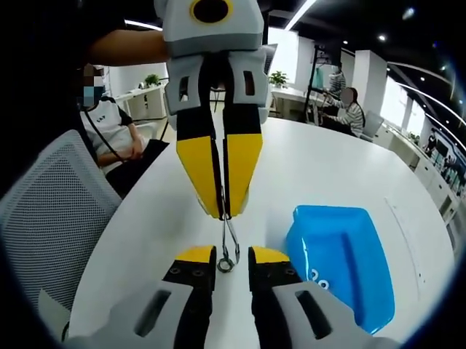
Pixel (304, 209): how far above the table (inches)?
2.0 in
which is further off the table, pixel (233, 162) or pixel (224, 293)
pixel (233, 162)
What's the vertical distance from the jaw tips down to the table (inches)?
1.9 in
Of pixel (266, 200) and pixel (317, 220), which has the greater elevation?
pixel (317, 220)
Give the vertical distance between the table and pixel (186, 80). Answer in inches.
6.7 in
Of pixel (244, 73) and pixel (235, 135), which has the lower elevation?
pixel (235, 135)
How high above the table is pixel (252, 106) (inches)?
6.1 in
